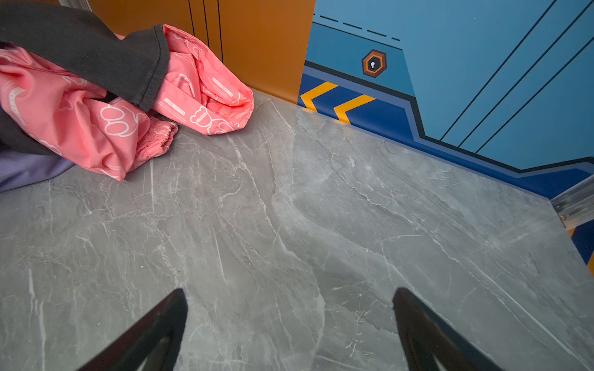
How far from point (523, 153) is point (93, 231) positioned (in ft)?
2.338

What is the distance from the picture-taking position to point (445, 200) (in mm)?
359

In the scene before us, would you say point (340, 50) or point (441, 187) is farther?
point (340, 50)

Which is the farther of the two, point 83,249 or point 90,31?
point 90,31

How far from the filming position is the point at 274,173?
34.2 cm

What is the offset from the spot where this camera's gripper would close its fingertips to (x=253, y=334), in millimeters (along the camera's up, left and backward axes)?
(-94, 36, -113)

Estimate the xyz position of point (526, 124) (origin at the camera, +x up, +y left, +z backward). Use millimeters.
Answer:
(93, -426, -375)

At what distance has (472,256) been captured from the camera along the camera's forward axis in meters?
0.298

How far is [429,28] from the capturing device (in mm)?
344

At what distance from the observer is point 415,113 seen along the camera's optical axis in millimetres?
430

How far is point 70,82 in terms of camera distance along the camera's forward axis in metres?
0.257

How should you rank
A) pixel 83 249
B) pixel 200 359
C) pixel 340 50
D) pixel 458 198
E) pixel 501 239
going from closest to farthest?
1. pixel 200 359
2. pixel 83 249
3. pixel 501 239
4. pixel 458 198
5. pixel 340 50

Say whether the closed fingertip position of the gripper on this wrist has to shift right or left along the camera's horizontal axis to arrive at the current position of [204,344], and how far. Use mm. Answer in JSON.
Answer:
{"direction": "left", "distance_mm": 81}

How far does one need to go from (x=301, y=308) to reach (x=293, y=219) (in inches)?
4.09

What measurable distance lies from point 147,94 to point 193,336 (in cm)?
32.0

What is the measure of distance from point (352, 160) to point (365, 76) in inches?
6.68

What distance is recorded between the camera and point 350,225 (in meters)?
0.300

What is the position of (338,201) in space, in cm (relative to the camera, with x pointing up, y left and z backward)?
(-3.2, -7.5, -32.5)

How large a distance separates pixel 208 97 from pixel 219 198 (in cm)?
19.4

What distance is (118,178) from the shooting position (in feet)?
0.915

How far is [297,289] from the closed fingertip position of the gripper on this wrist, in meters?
0.158

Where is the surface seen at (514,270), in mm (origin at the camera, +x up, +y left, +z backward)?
(-121, -316, -294)

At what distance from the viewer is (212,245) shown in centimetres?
25.7

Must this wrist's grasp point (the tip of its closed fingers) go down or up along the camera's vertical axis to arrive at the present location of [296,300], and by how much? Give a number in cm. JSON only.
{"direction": "down", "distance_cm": 7.5}

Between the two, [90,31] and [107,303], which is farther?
[90,31]

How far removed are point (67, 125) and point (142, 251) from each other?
0.169m

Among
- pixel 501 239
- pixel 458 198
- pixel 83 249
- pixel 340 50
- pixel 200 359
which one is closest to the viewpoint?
pixel 200 359
